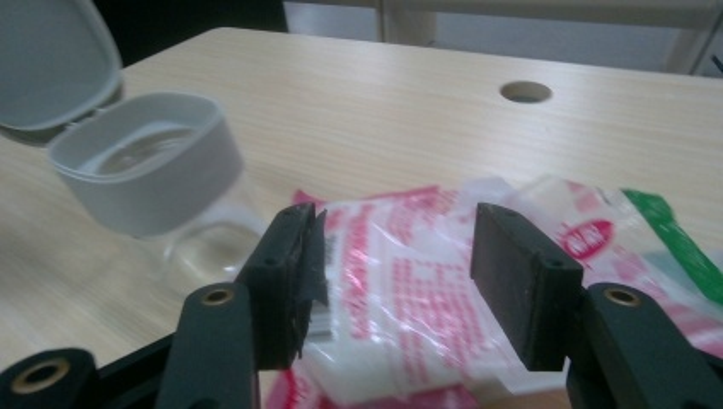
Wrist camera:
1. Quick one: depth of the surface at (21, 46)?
Approx. 17.8 centimetres
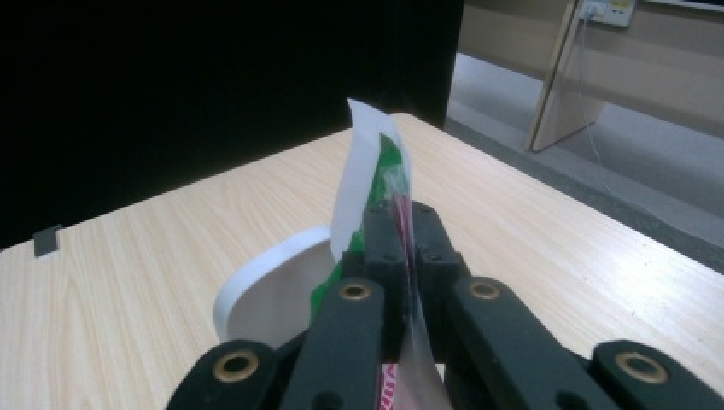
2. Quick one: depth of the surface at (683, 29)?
Approx. 123.1 centimetres
